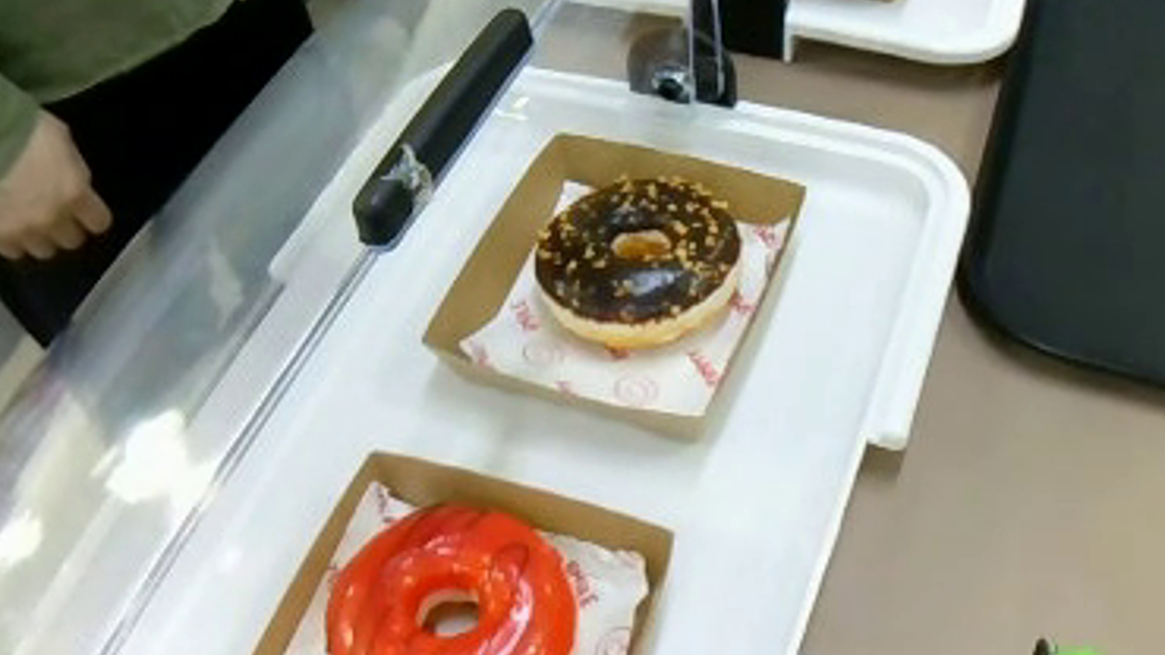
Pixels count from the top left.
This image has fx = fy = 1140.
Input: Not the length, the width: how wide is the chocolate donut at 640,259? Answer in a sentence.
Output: Measured across, the chocolate donut at 640,259 comes to 90 mm.
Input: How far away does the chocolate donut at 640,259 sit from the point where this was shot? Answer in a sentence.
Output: In this image, the depth of the chocolate donut at 640,259 is roughly 513 mm.
